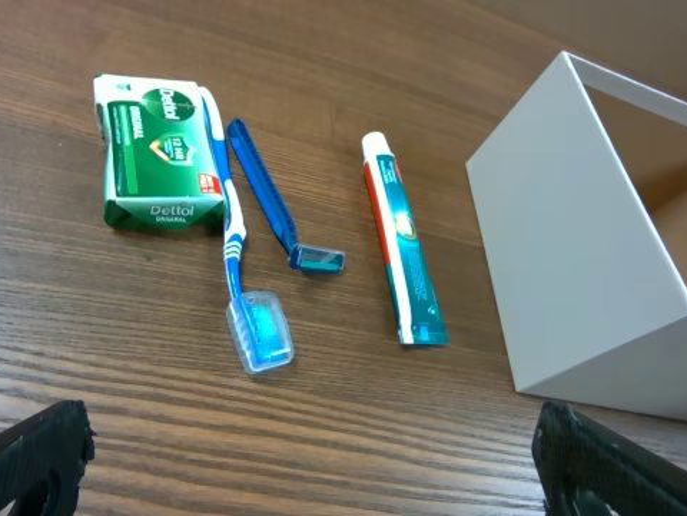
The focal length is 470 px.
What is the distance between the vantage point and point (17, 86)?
0.796ft

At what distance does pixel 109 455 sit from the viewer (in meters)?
0.17

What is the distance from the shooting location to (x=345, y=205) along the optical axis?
0.29m

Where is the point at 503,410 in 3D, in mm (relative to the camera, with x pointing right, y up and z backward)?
(86, -83, -257)

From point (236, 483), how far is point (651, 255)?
0.659 ft

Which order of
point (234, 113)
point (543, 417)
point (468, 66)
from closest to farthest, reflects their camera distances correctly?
point (543, 417) < point (234, 113) < point (468, 66)

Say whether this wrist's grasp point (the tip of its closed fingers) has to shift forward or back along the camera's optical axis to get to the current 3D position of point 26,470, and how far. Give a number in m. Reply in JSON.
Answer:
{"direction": "back", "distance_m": 0.023}

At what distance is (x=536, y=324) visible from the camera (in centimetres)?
26.6

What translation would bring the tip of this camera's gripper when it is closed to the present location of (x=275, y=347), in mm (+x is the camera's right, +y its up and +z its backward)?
(-24, -6, -114)

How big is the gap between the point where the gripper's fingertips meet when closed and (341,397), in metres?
0.13

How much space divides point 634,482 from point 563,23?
65.3cm

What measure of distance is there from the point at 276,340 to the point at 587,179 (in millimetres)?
182

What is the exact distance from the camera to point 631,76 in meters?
0.65

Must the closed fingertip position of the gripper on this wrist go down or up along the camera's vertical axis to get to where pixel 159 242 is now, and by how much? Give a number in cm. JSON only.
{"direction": "up", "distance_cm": 4.1}

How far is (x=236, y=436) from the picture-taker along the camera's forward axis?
0.19 meters

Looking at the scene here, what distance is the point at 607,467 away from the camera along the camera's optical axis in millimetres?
75

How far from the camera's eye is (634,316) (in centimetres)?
21.1

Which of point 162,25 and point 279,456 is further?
point 162,25

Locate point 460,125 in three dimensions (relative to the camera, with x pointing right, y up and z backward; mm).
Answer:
(98, 112, -401)

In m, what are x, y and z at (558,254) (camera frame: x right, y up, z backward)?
(0.117, 0.002, -0.260)

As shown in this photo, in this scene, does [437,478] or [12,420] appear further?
[437,478]

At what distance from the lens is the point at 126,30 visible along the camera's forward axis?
302mm

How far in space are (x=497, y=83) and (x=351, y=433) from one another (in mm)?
393

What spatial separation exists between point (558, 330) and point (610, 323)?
0.098 ft

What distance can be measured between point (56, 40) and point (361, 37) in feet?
0.81

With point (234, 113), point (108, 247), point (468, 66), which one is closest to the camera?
point (108, 247)

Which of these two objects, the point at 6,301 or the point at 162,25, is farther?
the point at 162,25
